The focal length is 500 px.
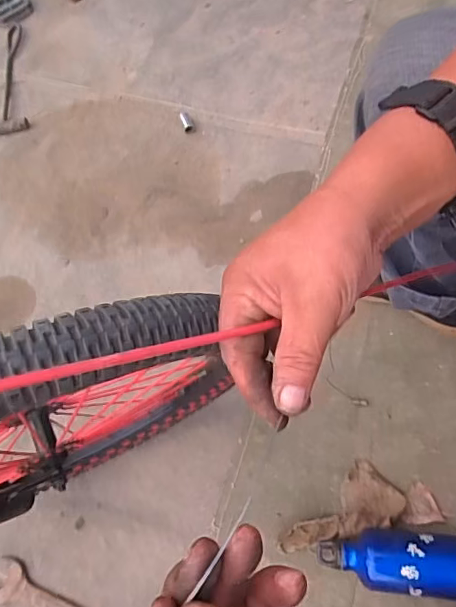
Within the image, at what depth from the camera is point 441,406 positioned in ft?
2.386

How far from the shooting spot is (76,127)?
99.7cm

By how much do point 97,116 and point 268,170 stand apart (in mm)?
375

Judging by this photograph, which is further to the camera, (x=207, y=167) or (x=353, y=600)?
(x=207, y=167)

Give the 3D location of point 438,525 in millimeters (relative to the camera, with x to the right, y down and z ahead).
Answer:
(289, 298, 684)

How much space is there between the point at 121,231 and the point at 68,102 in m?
0.342

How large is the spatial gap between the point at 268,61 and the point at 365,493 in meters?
0.816

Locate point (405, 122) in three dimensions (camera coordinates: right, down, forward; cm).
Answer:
(10.3, -10.5, 27.5)

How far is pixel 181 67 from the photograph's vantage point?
1014mm

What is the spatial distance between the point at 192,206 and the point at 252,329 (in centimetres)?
65.6

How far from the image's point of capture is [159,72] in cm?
101.5

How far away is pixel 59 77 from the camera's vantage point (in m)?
1.044

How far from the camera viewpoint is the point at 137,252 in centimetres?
86.9

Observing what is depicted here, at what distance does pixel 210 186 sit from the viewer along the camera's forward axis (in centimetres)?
90.7

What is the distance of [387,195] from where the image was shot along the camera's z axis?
10.58 inches

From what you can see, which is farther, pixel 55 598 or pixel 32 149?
pixel 32 149

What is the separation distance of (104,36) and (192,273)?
0.631m

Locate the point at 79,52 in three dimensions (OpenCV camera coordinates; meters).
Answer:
(-0.321, -0.552, 1.064)

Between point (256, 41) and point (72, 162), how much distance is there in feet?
1.513

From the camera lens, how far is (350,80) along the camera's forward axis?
3.063 feet
